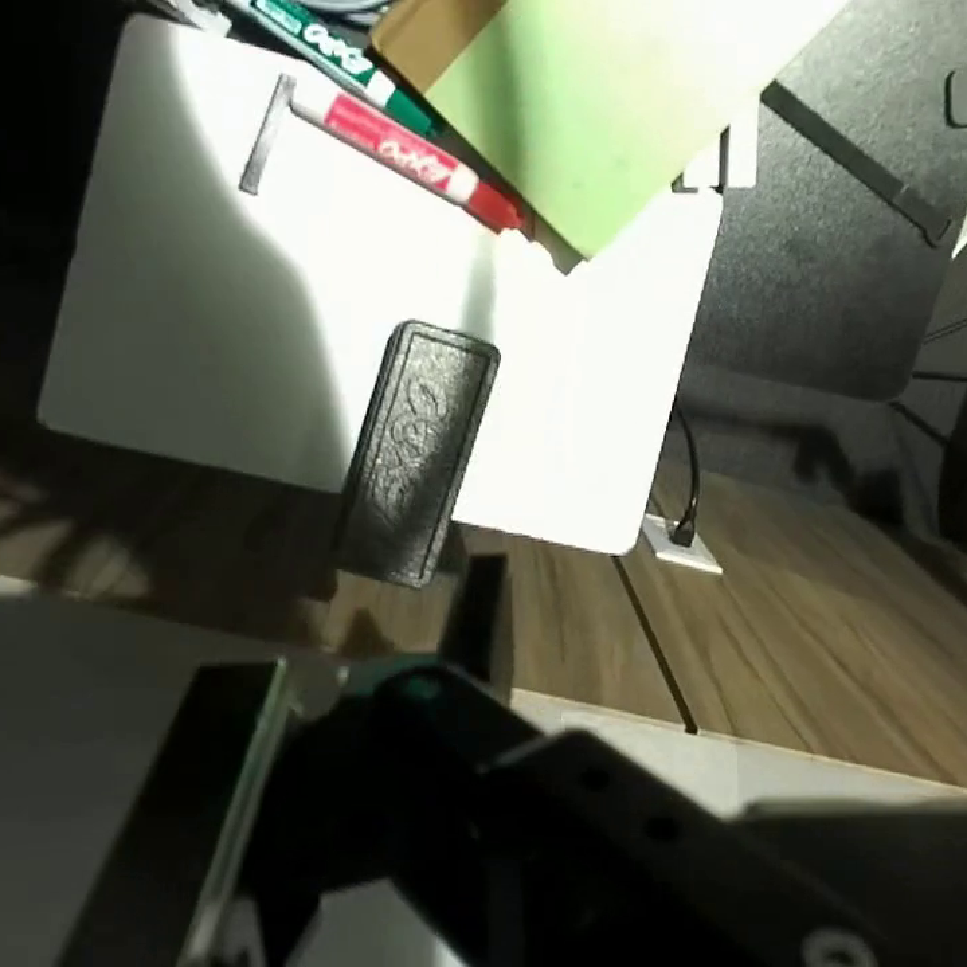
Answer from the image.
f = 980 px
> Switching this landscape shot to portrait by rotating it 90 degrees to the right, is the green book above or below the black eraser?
Below
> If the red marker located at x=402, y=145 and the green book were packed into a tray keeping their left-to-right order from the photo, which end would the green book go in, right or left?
Right
